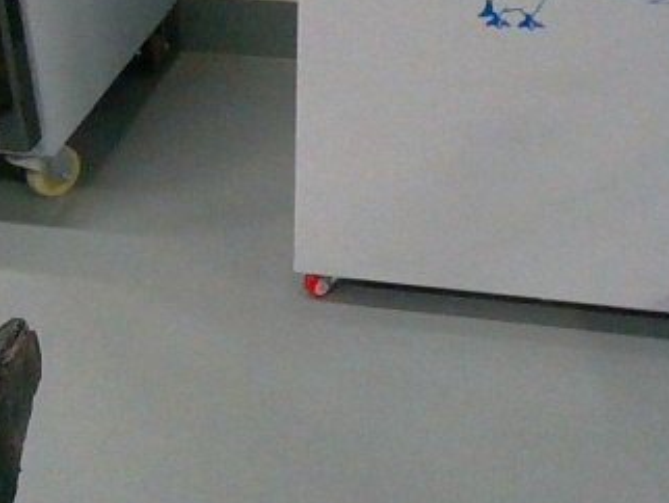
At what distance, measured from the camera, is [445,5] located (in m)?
0.658

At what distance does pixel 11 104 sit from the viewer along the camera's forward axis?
0.839 m

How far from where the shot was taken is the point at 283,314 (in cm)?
87.2

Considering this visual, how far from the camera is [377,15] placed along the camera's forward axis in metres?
0.670

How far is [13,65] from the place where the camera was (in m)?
0.814
